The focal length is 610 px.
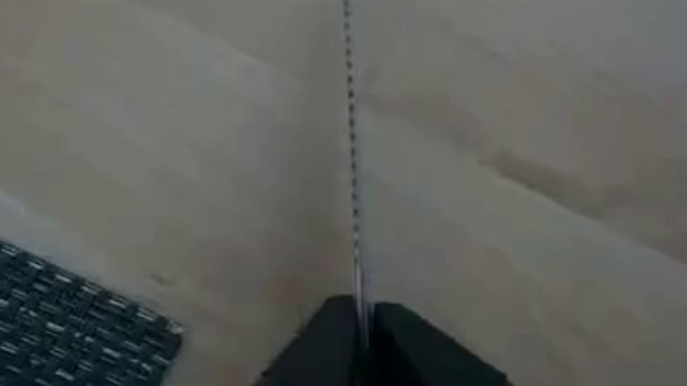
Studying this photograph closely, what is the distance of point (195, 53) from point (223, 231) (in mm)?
30

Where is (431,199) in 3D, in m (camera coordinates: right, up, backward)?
(0.015, -0.001, -0.104)

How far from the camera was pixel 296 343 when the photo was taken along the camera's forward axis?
0.083m

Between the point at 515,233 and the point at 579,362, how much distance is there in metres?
0.024

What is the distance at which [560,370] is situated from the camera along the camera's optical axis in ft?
0.338

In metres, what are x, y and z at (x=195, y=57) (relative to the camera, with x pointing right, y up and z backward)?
(-0.025, 0.023, -0.101)

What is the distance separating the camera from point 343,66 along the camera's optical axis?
0.106 meters

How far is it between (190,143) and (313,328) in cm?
3.6

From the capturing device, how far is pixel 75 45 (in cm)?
9.7

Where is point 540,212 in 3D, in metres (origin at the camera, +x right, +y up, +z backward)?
(0.034, -0.003, -0.106)

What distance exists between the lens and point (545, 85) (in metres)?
0.111

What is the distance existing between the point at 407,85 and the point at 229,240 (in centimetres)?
4.0

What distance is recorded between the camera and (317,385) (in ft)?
0.232

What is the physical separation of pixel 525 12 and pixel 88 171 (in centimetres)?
8.0

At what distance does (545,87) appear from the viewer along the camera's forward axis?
4.35 inches

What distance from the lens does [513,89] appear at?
0.358 feet

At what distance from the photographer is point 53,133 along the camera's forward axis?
95 millimetres

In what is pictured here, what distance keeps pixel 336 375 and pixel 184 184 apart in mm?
42
